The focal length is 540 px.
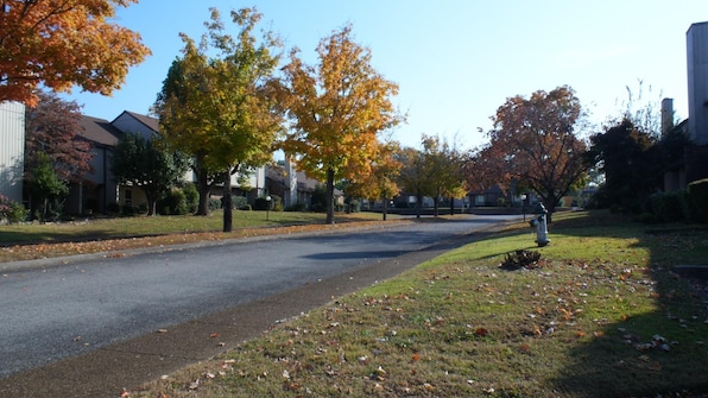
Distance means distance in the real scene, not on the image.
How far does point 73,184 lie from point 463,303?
111ft

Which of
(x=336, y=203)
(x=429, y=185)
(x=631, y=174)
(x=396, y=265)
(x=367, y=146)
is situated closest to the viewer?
(x=396, y=265)

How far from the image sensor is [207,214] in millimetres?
37628

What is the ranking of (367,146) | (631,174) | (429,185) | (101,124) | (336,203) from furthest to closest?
(336,203) → (429,185) → (101,124) → (367,146) → (631,174)

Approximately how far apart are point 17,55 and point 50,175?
1622 cm

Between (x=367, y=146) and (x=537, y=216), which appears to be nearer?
(x=537, y=216)

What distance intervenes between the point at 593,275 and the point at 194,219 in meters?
27.5

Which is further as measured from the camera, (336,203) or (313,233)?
(336,203)

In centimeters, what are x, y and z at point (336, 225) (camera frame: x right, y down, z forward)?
(-104, 157, 3248)

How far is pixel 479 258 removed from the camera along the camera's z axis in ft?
44.0

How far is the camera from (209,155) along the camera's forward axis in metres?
24.4

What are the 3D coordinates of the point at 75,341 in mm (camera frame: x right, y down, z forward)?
(-3502, 1792, 6710)

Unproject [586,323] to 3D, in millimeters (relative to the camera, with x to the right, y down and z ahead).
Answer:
(2771, 1490, 6484)

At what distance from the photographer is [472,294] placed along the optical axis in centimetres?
837

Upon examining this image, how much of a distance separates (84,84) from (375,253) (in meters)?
10.4

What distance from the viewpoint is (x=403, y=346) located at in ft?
19.4

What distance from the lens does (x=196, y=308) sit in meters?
8.81

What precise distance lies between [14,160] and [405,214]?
154 ft

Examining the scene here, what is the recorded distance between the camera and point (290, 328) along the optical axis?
701 cm

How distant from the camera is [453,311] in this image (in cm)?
724

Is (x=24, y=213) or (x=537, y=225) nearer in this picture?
(x=537, y=225)

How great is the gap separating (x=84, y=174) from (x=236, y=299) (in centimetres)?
2931

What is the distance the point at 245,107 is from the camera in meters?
23.8
